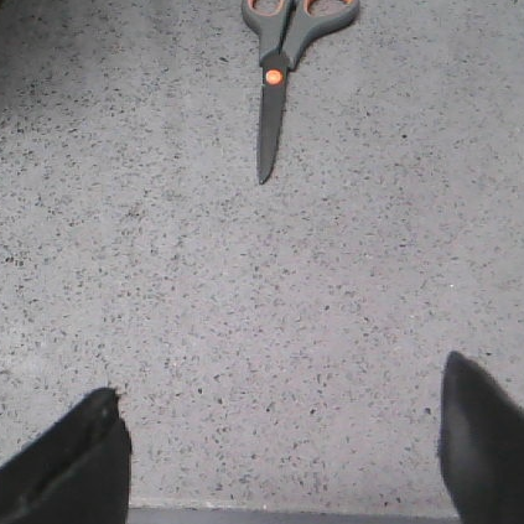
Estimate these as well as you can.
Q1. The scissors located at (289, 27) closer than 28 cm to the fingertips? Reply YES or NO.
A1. NO

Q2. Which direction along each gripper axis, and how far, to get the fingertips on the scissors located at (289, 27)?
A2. right 0.3 cm, up 7.3 cm, forward 34.1 cm

